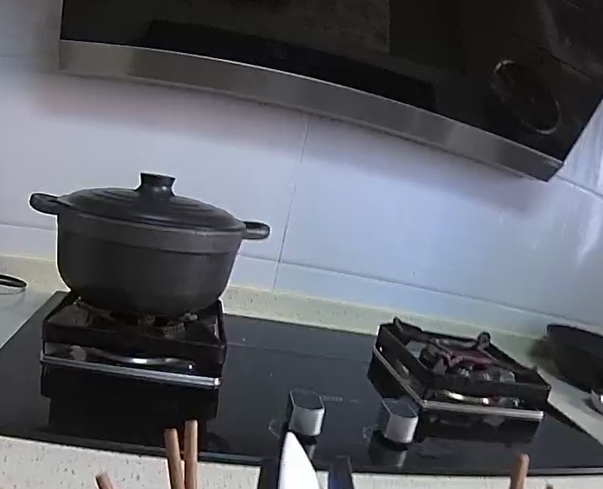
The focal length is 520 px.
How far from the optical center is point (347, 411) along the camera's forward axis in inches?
22.86

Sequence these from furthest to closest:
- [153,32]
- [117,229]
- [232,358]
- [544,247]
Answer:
[544,247]
[153,32]
[232,358]
[117,229]

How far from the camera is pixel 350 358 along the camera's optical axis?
772mm

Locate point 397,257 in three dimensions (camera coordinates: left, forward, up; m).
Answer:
(-0.186, 1.001, -0.024)

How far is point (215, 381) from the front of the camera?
568 millimetres

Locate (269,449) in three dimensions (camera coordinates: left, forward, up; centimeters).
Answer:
(3.1, 46.1, -19.2)

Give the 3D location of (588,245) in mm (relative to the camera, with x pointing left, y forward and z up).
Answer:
(-664, 1087, 24)

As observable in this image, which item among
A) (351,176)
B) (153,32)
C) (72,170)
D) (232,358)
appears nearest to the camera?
(232,358)

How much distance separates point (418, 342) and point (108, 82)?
26.79 inches

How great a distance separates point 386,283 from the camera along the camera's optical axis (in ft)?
3.295

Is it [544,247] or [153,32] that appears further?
[544,247]

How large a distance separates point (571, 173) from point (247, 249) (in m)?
0.725

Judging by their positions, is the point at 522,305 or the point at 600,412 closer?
the point at 600,412

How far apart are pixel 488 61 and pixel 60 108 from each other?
2.388ft

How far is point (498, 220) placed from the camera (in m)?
1.031

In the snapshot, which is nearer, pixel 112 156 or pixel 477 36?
pixel 477 36

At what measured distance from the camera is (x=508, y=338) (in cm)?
106.3

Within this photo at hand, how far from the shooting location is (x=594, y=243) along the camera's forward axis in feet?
3.576

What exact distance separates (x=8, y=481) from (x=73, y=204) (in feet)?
1.043

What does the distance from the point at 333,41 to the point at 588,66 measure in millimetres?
445

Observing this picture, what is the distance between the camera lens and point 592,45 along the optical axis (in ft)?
2.478

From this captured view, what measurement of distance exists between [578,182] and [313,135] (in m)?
0.608

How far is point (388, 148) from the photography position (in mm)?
963
